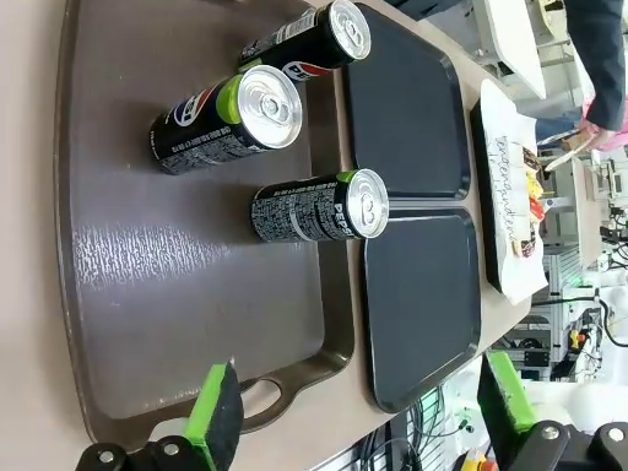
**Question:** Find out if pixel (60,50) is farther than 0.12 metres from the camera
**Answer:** Yes.

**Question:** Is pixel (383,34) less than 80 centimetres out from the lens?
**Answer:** Yes.

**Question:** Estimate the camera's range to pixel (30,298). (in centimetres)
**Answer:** Pixel (30,298) sits about 25.1 centimetres away.

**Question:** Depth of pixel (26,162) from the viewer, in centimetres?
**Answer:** Around 25.3 centimetres.

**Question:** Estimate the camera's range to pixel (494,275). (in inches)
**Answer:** That's 32.0 inches.

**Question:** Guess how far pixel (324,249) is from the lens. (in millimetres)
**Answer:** Around 459 millimetres.

